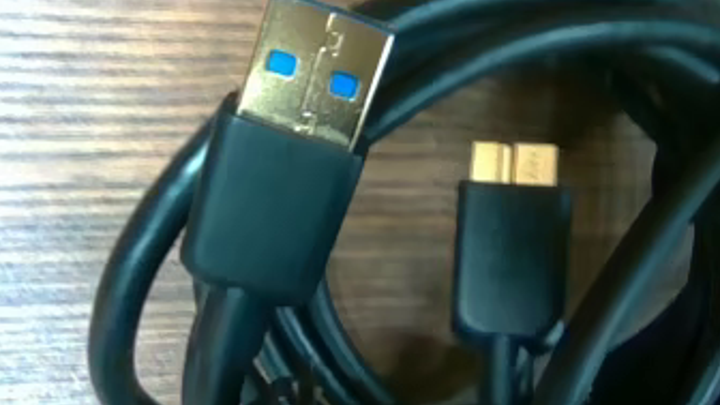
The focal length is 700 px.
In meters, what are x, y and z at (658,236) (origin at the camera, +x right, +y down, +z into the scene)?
(0.040, 0.005, 0.089)

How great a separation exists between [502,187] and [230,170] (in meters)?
0.040

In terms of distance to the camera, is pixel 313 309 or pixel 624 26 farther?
pixel 313 309

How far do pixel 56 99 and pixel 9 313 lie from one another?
4.2 cm

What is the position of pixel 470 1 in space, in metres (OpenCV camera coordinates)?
(0.016, -0.029, 0.099)

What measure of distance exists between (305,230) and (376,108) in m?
0.020

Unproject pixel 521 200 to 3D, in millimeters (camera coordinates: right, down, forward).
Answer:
(25, 0, 104)

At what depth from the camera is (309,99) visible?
9.2cm

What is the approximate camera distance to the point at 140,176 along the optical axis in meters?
0.133

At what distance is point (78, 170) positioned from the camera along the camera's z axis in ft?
0.430

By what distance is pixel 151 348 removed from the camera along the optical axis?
0.469 feet

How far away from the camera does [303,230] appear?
0.314ft

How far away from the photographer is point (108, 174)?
0.132 metres

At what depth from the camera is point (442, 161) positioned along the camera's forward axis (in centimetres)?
14.0

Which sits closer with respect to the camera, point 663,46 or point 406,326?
point 663,46

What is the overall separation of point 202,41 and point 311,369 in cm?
6.2

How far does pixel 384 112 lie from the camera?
100 mm

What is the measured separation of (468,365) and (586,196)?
0.045 m

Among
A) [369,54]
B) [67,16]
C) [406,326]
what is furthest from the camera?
[406,326]

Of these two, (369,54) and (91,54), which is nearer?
(369,54)

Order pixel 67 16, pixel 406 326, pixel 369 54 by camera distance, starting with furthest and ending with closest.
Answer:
pixel 406 326 > pixel 67 16 > pixel 369 54

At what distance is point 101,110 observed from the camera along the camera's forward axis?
12.9cm
